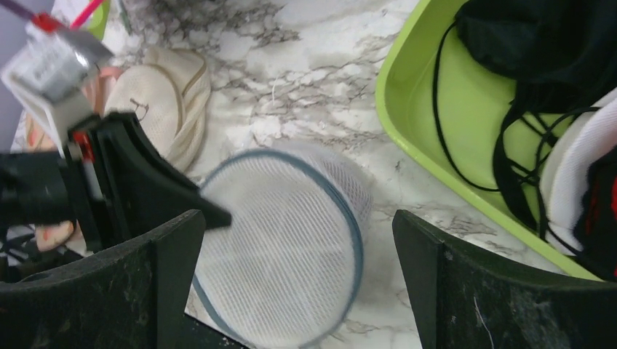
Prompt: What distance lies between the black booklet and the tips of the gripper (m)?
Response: not in this picture

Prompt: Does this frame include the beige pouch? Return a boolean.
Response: true

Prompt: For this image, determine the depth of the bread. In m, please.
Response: can't see any bread

